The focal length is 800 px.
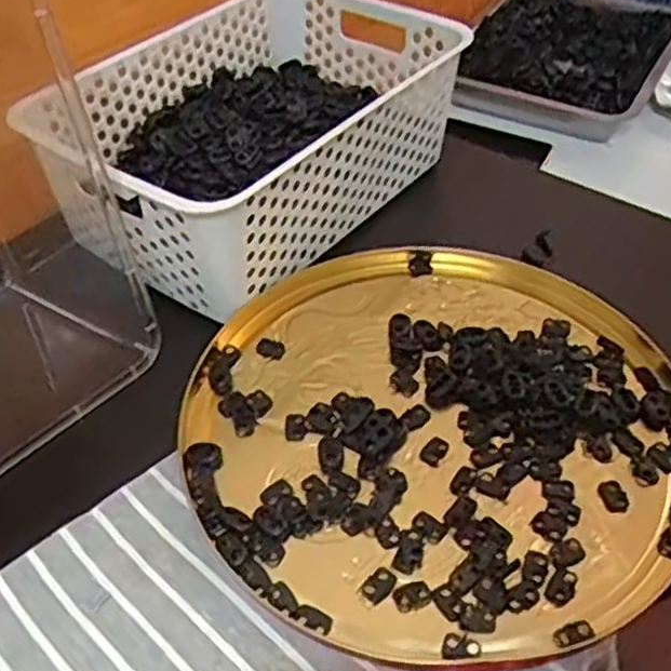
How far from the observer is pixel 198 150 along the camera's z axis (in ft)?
2.040

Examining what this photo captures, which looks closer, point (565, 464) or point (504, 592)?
point (504, 592)

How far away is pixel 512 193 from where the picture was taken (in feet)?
2.381

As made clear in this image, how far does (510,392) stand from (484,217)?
0.313 m

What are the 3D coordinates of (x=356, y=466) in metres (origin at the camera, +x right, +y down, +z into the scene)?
(0.012, 0.075, 0.459)

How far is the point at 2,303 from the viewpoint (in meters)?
0.586

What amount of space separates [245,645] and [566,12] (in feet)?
3.245

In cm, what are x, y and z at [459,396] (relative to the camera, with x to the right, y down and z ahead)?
(7.6, 3.7, 49.1)

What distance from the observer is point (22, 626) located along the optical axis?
1.307 feet

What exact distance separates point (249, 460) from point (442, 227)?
1.261 ft

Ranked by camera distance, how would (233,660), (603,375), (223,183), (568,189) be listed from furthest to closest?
(568,189) → (223,183) → (603,375) → (233,660)

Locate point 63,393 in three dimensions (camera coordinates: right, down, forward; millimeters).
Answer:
(-211, 45, 619)

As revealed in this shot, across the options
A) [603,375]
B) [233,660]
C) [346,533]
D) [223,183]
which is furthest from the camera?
[223,183]

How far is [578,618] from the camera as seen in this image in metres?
0.396

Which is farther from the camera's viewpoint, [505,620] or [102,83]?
[102,83]

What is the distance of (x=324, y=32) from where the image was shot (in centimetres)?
71.4

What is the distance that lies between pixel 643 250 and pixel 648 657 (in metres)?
0.764

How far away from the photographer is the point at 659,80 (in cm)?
97.5

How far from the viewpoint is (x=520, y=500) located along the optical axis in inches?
17.50

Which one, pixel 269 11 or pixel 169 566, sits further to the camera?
pixel 269 11

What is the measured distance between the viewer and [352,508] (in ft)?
1.439

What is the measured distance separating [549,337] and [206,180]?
27.7cm

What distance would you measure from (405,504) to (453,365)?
0.334 ft
